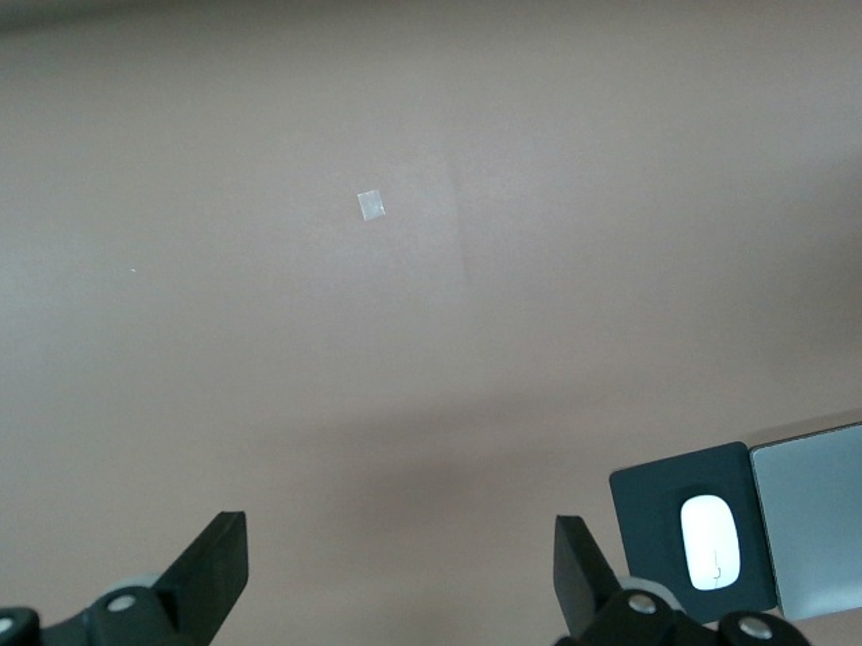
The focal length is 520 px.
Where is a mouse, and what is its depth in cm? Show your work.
Position in the image: (709, 541)
Endpoints: (704, 496), (718, 588)
Size in pixels = √((718 − 704)² + (588 − 496)²) = 93 px
True size ≈ 11.2 cm
Distance = focal length × true size ÷ size in pixels = 520 × 11.2 ÷ 93 = 62.6 cm
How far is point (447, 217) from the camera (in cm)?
58.1
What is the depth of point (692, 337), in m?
0.591
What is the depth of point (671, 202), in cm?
57.8
